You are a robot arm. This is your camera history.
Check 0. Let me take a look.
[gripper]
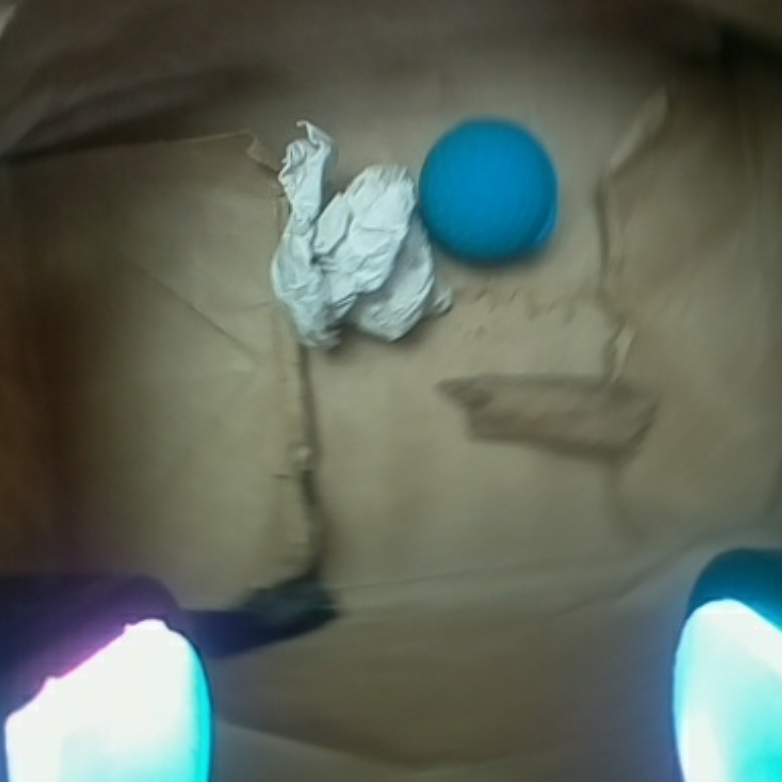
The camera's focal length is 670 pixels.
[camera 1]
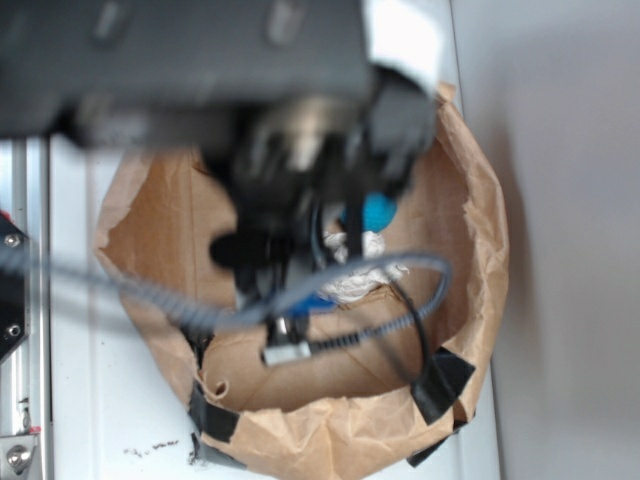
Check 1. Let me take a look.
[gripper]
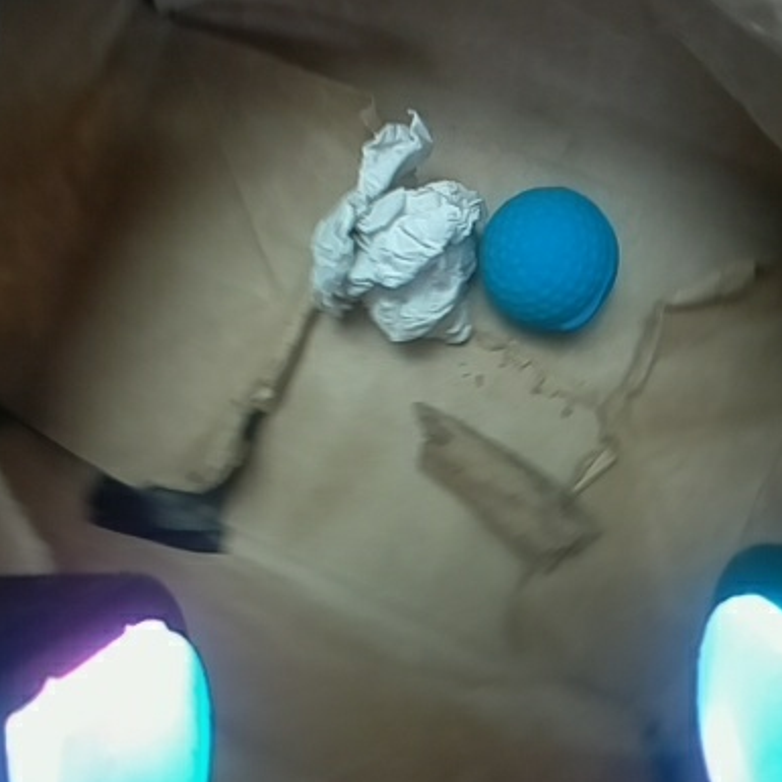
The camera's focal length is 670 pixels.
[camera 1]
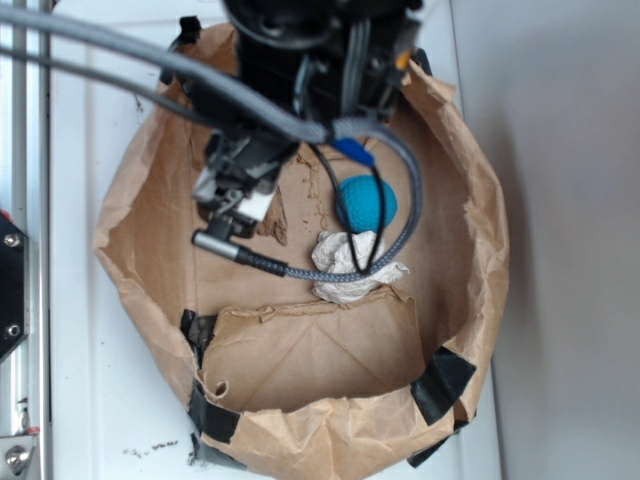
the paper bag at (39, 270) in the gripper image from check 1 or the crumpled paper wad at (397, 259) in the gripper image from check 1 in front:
crumpled paper wad
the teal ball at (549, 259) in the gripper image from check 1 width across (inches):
1.5
